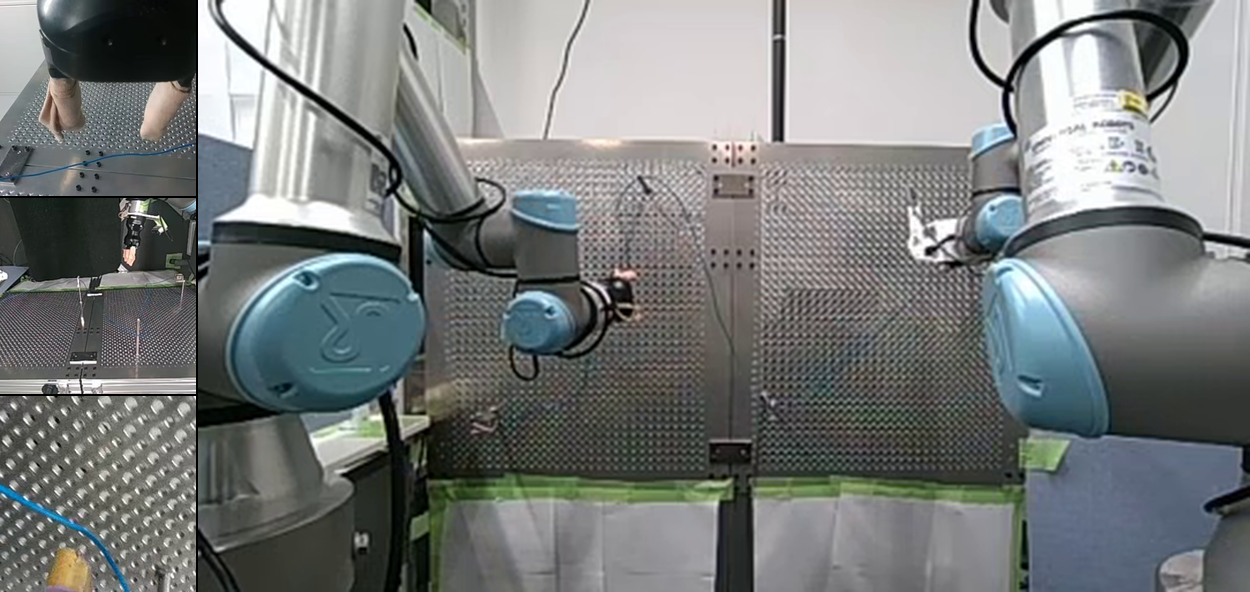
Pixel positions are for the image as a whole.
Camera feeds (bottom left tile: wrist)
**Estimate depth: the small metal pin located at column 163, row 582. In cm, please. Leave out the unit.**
31.8

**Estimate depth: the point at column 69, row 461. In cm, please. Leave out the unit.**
29.8

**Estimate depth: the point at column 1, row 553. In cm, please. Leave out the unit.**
36.0

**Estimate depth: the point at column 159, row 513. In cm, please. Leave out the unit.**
30.1

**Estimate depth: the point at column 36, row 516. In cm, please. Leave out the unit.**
33.0

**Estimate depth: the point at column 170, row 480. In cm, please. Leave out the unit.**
28.3

